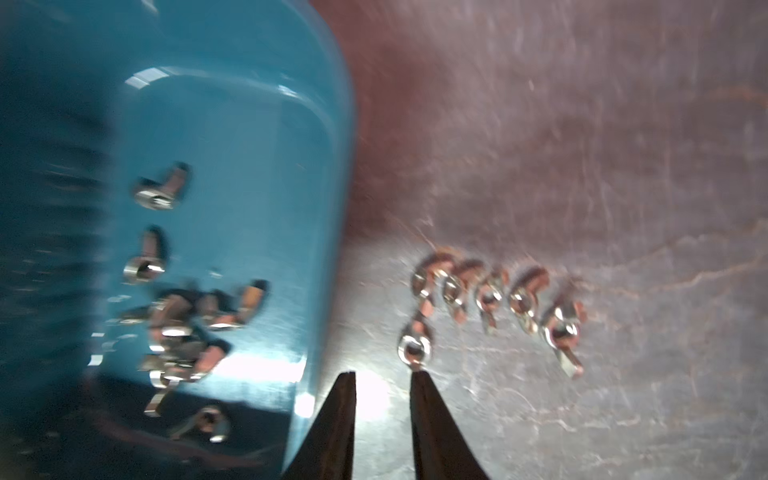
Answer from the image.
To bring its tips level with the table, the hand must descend 69 mm.
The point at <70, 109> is 25 mm above the table.
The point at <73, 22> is 39 mm above the table.
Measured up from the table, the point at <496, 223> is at 0 mm.
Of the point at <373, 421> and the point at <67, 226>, the point at <67, 226> is higher.
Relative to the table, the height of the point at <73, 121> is 23 mm.
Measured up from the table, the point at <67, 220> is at 22 mm.
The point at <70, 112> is 25 mm above the table.
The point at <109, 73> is 15 mm above the table.
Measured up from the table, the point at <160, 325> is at 19 mm.
